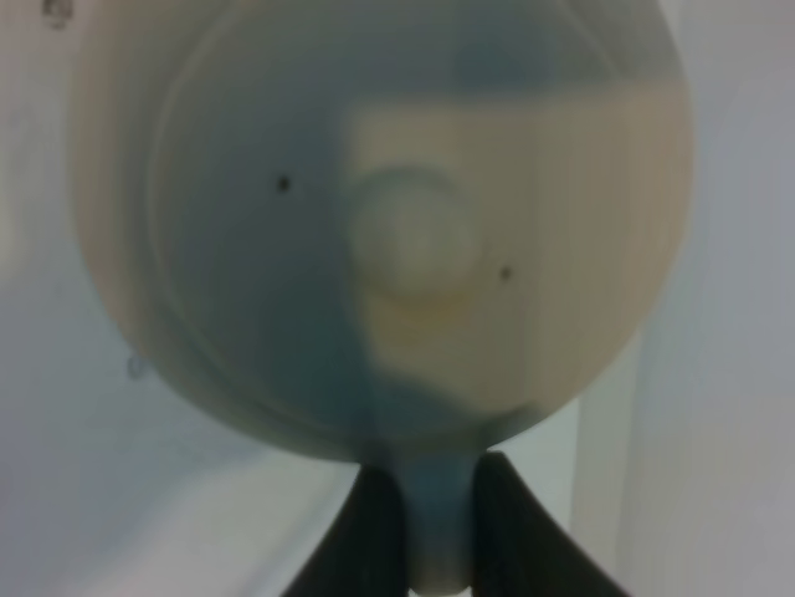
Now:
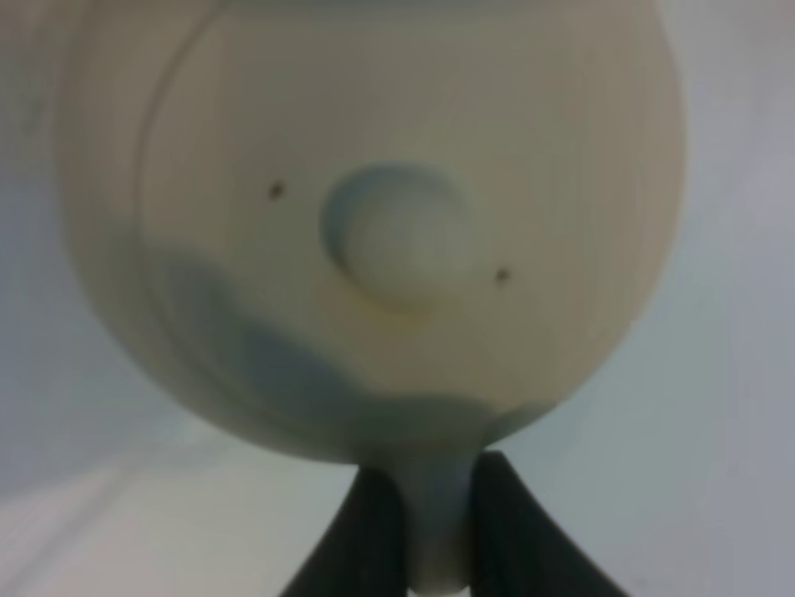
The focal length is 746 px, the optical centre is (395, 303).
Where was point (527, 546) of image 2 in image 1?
on the gripper
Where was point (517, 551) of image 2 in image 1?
on the gripper
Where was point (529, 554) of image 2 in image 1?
on the gripper
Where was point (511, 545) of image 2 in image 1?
on the gripper
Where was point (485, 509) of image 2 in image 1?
on the gripper
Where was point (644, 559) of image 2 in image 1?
out of view
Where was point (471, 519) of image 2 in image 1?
on the gripper
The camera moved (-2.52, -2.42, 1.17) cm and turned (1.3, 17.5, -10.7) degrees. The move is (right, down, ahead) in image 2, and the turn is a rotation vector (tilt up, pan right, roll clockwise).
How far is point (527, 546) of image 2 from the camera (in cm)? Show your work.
In image 1: it moves with the camera, so can't triangulate
Depth: about 8.8 cm
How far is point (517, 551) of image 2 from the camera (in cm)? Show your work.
In image 1: it moves with the camera, so can't triangulate
Depth: about 8.7 cm
